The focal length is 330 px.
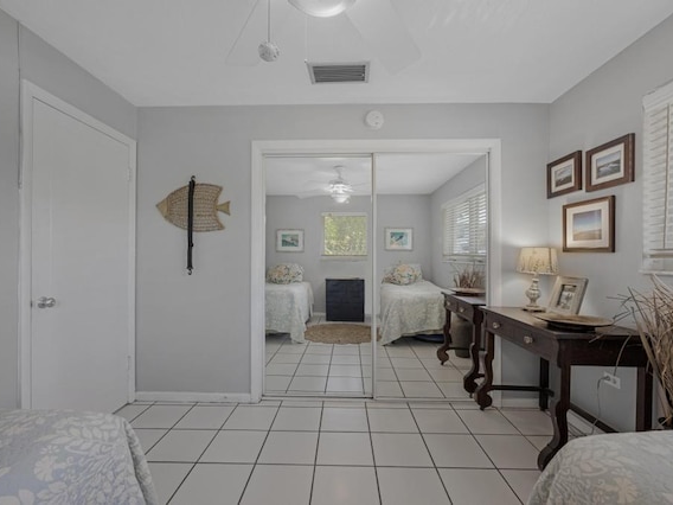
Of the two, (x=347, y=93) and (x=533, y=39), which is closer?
(x=533, y=39)

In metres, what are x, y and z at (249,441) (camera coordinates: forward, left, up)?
(2.12, 0.56, -1.21)

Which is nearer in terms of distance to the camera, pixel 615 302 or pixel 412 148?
pixel 615 302

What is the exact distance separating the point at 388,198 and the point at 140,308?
7.34 feet

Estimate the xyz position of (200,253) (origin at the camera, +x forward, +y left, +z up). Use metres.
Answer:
(2.67, 1.10, 0.00)

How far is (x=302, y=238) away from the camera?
11.9ft

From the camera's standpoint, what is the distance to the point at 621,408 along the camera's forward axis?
1985 millimetres

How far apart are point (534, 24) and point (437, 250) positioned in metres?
1.67

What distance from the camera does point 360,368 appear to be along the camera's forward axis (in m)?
3.25

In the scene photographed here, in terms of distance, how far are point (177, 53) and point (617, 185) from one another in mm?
2777

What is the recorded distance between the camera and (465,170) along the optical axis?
2.78 m

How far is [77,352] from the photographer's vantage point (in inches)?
83.0

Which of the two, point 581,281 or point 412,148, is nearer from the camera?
point 581,281

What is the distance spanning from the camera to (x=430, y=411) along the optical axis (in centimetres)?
253

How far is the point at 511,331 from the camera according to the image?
2.20m

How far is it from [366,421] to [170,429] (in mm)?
1362

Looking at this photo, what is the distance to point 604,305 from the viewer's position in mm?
2102

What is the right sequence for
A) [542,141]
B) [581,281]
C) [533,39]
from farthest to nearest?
[542,141] > [581,281] > [533,39]

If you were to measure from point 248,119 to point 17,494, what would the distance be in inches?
99.2

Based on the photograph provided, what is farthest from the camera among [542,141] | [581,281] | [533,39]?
[542,141]

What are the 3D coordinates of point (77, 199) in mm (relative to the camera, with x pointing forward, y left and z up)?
(2102, 1656, 337)

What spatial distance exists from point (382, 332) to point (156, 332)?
6.14 feet

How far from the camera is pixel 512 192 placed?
264 centimetres
